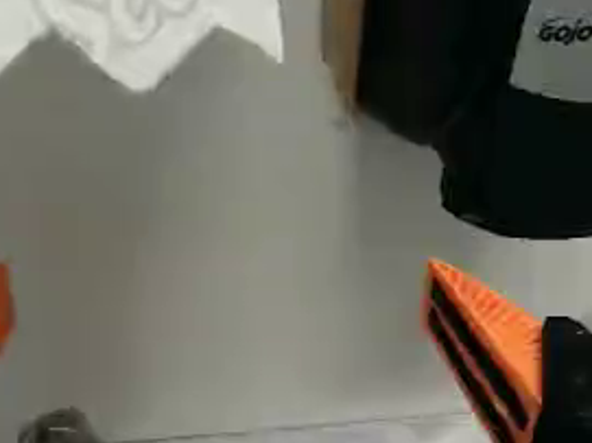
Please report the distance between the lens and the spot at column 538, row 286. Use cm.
39.1 centimeters
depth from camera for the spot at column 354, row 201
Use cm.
32.0 centimeters
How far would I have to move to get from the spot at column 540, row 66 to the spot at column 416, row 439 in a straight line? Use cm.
30.4 centimeters
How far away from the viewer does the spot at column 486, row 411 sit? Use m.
0.158 meters
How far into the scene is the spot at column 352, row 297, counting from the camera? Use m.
0.359 meters
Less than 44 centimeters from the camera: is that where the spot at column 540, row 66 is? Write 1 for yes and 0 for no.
1
